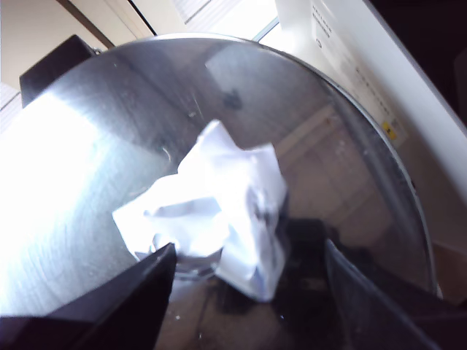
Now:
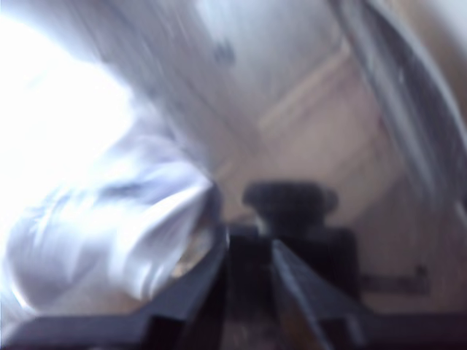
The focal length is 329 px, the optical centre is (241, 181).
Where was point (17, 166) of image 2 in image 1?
[69, 218]
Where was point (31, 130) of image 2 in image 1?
[80, 189]
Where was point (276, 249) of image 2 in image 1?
on the gripper
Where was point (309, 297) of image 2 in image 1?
on the gripper
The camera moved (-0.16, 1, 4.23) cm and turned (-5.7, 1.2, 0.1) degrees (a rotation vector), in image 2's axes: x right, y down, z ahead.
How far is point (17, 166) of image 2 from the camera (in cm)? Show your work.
In image 1: (69, 218)
Lens distortion: small
Corrected for the turn = (69, 218) rotated by (5.7, -1.2, -0.1) degrees = (61, 186)
Disparity in x = 61 - 17 = 44 px
Pixels from centre = 61 - 241 = -180 px
Depth = (focal length * move right - pixels from centre * move ahead) / disparity = (329 * (-0.16) - (-180) * 4.23) / 44 = (-52.64 - (-761.4)) / 44 = 708.76 / 44 = 16.1 cm
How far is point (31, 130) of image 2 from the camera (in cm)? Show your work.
In image 1: (80, 189)
Lens distortion: small
Corrected for the turn = (80, 189) rotated by (5.7, -1.2, -0.1) degrees = (71, 156)
Disparity in x = 71 - 31 = 40 px
Pixels from centre = 71 - 241 = -170 px
Depth = (focal length * move right - pixels from centre * move ahead) / disparity = (329 * (-0.16) - (-170) * 4.23) / 40 = (-52.64 - (-719.1)) / 40 = 666.46 / 40 = 16.7 cm
